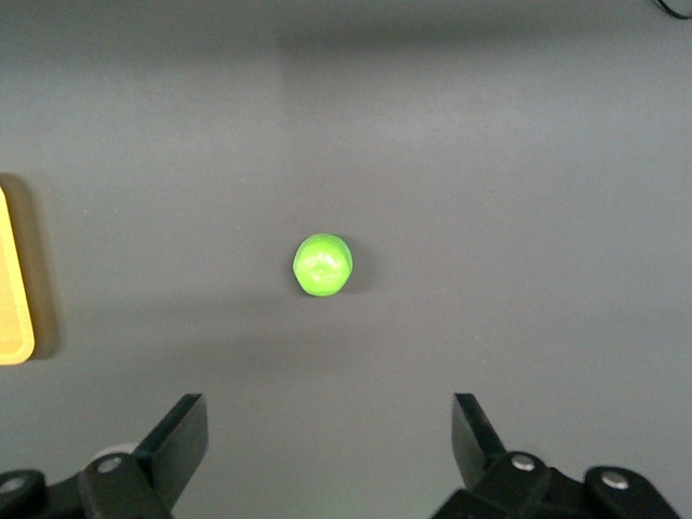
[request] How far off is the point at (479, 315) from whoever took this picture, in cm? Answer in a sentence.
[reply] The scene depth at the point at (479, 315) is 58.5cm.
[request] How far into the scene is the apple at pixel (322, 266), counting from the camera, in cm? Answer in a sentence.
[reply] From the viewpoint of this photo, the apple at pixel (322, 266) is 50.5cm away.
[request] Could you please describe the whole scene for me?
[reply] A glossy green, rounded object sits near the middle of a mostly bare grey surface. Part of a yellow item with rounded corners enters from the left, and a thin, dark, curved piece shows in the top right corner. Two black gripper fingers with metal screws reach in from the bottom corners.
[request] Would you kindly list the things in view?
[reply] Green roundish object, yellow object, black gripper fingers, dark cord-like piece, grey surface
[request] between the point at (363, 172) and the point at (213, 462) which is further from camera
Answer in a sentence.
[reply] As for the point at (363, 172) and the point at (213, 462), the farther away is the point at (213, 462).
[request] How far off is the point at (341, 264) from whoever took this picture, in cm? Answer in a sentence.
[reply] The distance from the camera to the point at (341, 264) is 51.1cm.
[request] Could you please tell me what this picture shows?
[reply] The picture shows a shiny, bright green, roundish object on a plain grey surface, with black gripper fingers at the bottom and part of a yellow object at the left edge.
